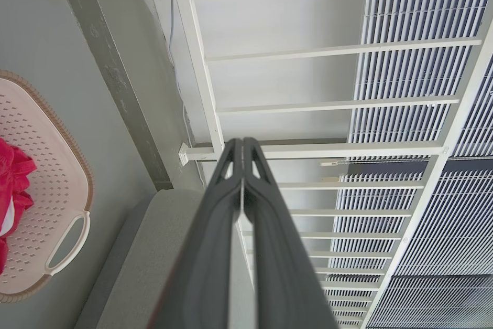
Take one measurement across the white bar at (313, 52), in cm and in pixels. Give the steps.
Physical size ≈ 76.9 cm
Edges: (205, 60), (481, 40)
Apparent size = √((481 − 205)² + (60 − 40)²) = 277 px
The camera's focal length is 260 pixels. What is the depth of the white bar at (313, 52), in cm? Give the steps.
Depth = focal length × physical size / apparent size = 260 × 76.9 / 277 = 72.2 cm
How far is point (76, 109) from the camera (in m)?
0.604
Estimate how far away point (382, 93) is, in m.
0.820
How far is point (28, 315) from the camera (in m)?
0.452
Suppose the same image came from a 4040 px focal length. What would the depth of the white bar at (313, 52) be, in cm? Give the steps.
Depth = focal length × physical size / apparent size = 4040 × 76.9 / 277 = 1121.6 cm
